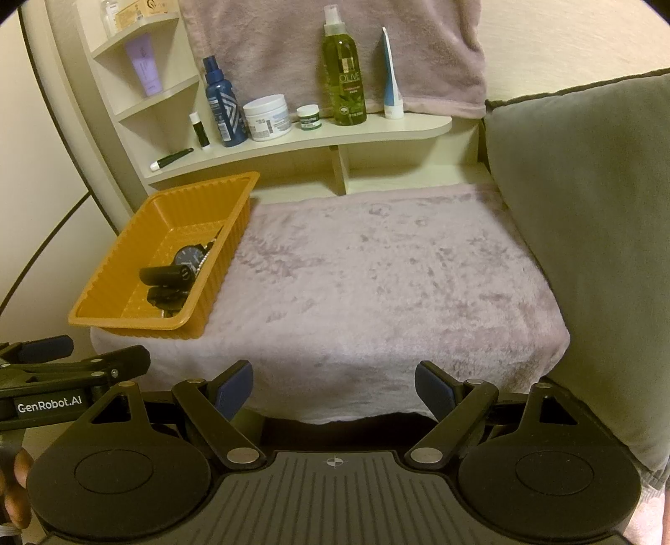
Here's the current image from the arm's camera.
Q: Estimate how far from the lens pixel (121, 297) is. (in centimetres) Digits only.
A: 36.7
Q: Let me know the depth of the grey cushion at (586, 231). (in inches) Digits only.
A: 8.5
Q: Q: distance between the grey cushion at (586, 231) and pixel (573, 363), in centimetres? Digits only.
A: 13.7
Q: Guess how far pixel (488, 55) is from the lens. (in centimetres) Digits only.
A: 33.4
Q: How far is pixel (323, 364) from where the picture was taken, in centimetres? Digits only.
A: 29.0
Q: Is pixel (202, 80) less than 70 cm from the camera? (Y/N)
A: Y
